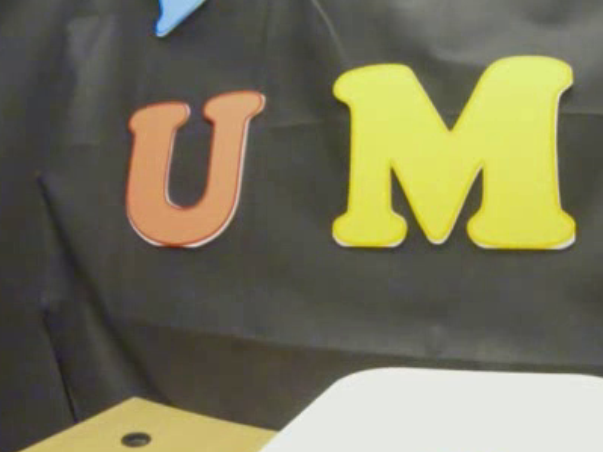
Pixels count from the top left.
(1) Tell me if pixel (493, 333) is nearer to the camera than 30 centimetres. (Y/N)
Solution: N
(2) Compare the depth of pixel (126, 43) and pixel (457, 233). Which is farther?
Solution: pixel (126, 43)
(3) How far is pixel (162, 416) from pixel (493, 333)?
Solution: 64.2 centimetres
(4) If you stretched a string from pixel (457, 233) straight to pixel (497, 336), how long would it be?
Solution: 17.2 centimetres
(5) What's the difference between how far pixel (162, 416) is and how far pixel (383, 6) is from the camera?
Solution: 13.4 centimetres
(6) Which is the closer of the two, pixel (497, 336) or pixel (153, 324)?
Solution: pixel (497, 336)
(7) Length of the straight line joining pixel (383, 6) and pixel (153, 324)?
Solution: 74.8 centimetres
